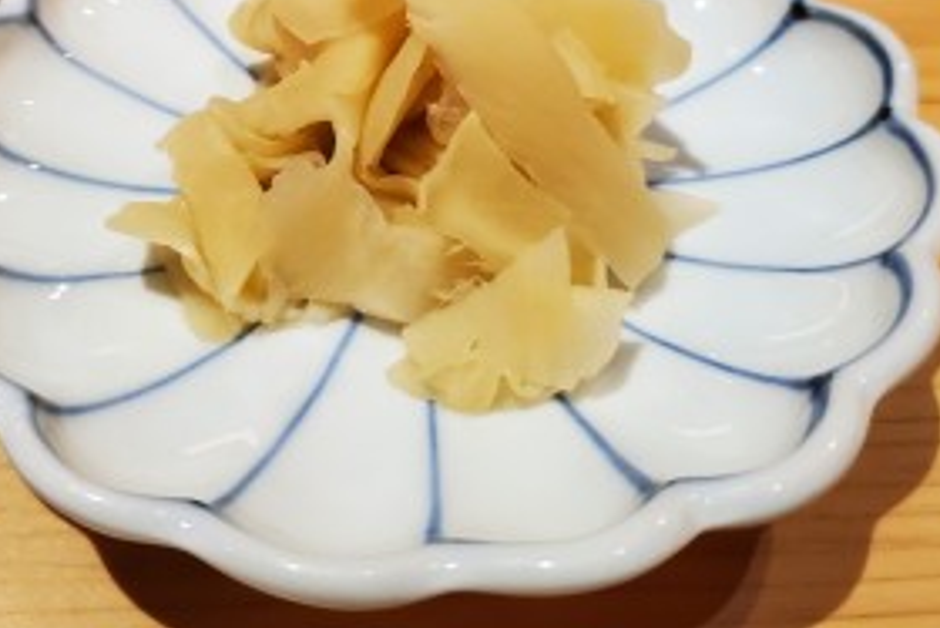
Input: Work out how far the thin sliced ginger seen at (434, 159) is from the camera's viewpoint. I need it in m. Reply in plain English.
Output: About 0.237 meters from the camera.
